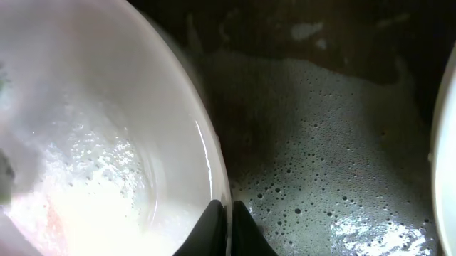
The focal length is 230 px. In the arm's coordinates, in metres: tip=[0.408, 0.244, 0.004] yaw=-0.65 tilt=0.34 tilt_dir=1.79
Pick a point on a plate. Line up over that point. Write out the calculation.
Plate: pixel (107, 142)
Going straight down, the gripper lands at: (232, 197)
Offset right in the image ≈ -0.063 m
Offset up in the image ≈ 0.022 m
Image right, in the arm's axes = (cos(yaw), sin(yaw)) = (cos(-0.65), sin(-0.65)) = (0.796, -0.605)
Image up, in the arm's axes = (-sin(yaw), cos(yaw)) = (0.605, 0.796)
Move = offset right × image right + offset up × image up = -0.063 × (0.796, -0.605) + 0.022 × (0.605, 0.796) = (-0.037, 0.056) m
Target = tip + move = (0.408, 0.244) + (-0.037, 0.056) = (0.371, 0.300) m
Distance to move = √((-0.037)² + 0.056²) = 0.067 m
Lined up to begin with (within 0.02 m)? 0.067 ≥ 0.02, so no
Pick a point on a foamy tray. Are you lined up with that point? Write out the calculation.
Foamy tray: pixel (320, 142)
Going straight down, the gripper lands at: (232, 197)
Offset right in the image ≈ 0.036 m
Offset up in the image ≈ 0.029 m
Image right, in the arm's axes = (cos(yaw), sin(yaw)) = (cos(-0.65), sin(-0.65)) = (0.796, -0.605)
Image up, in the arm's axes = (-sin(yaw), cos(yaw)) = (0.605, 0.796)
Move = offset right × image right + offset up × image up = 0.036 × (0.796, -0.605) + 0.029 × (0.605, 0.796) = (0.046, 0.001) m
Target = tip + move = (0.408, 0.244) + (0.046, 0.001) = (0.454, 0.245) m
Distance to move = √(0.046² + 0.001²) = 0.046 m
Lined up (within 0.02 m)? 0.046 ≥ 0.02, so no
